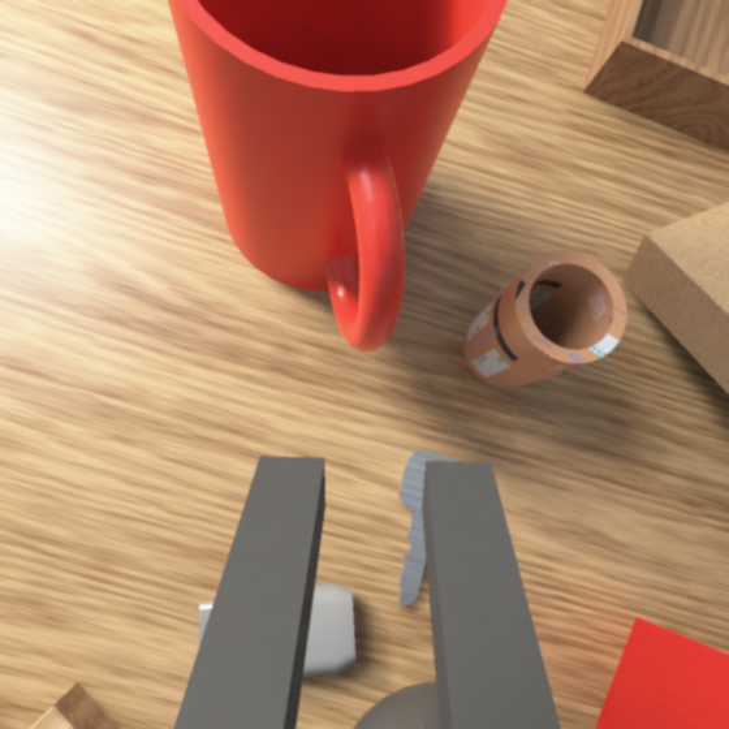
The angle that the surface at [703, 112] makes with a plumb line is 0°.
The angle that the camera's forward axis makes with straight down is 13°.
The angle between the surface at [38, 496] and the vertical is 90°.
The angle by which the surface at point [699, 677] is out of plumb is 0°.
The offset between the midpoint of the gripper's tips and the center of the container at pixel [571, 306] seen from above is 82 mm.
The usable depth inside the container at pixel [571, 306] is 51 mm.
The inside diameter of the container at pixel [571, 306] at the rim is 26 mm.
